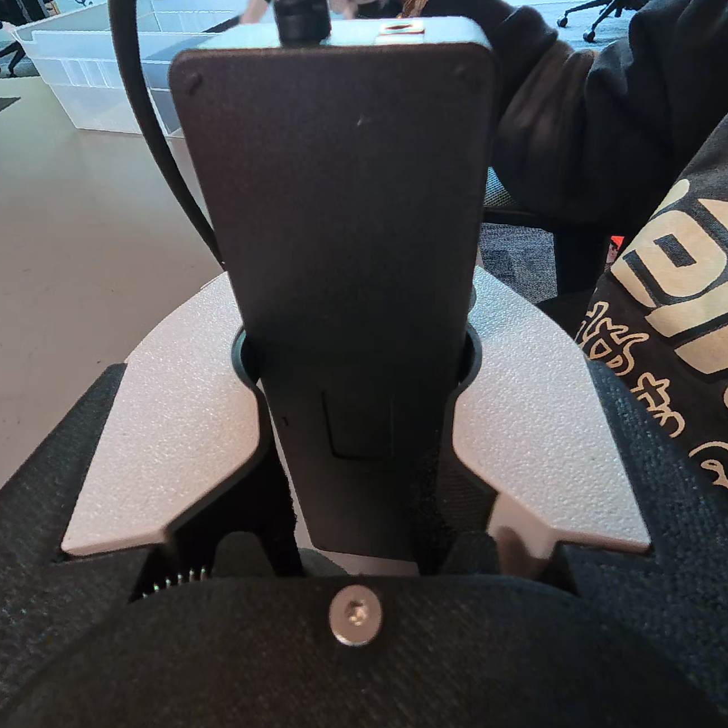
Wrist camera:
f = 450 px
<question>Find the depth of the point at (x=420, y=36). Use a full sentence.</question>
<answer>Relative to the camera, the point at (x=420, y=36) sits at a depth of 5.6 cm.</answer>
<question>How far away from the viewer does the point at (x=78, y=23) sit? Use a full sentence.</question>
<answer>The point at (x=78, y=23) sits 46.1 cm from the camera.</answer>
<question>Give me the depth of the point at (x=623, y=13). Use a full sentence.</question>
<answer>In camera coordinates, the point at (x=623, y=13) has a depth of 296.8 cm.</answer>
<question>depth from camera for the point at (x=491, y=382)
Use a full sentence.</question>
<answer>The depth of the point at (x=491, y=382) is 8.6 cm.</answer>
<question>How far back from the lens is the point at (x=319, y=219)? Use a full sentence.</question>
<answer>From where the picture was taken, the point at (x=319, y=219) is about 7.3 cm away.</answer>
<question>Ranking the point at (x=408, y=76) and the point at (x=599, y=165) by distance from the camera, which comes out farther? Use a full sentence.</question>
<answer>Between the point at (x=599, y=165) and the point at (x=408, y=76), the one that lies farther from the camera is the point at (x=599, y=165).</answer>
